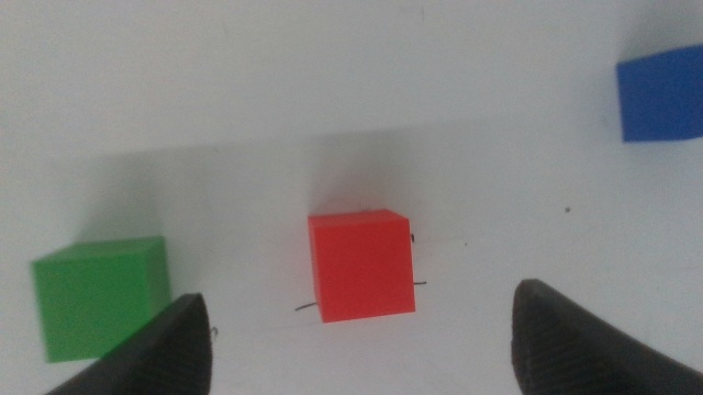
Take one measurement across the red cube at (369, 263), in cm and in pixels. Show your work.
Real size: about 4.8 cm
Endpoints: (313, 269), (412, 259)
Apparent size = sqrt((412 - 313)^2 + (269 - 259)^2) = 100 px
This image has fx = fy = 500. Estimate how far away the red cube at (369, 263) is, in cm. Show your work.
Depth = focal length * real size / apparent size = 500 * 4.8 / 100 = 24.0 cm
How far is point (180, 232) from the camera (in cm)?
28.4
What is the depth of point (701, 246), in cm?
34.0
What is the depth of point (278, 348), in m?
0.30
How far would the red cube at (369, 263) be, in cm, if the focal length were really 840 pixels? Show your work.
Depth = focal length * real size / apparent size = 840 * 4.8 / 100 = 40.3 cm
